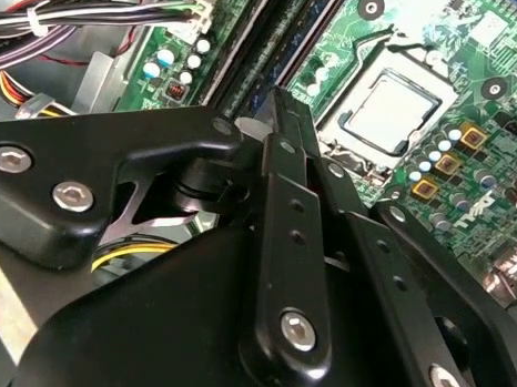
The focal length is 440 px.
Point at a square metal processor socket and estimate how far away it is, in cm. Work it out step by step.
Location: (396, 99)
Endpoints: (353, 153), (424, 64)
Size in pixels = √((424 − 353)² + (153 − 64)²) = 114 px
Physical size ≈ 5.6 cm
Depth = focal length × physical size / size in pixels = 440 × 5.6 / 114 = 21.6 cm
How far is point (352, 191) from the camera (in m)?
0.12
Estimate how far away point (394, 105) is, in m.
0.21
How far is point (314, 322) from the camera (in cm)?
6.7
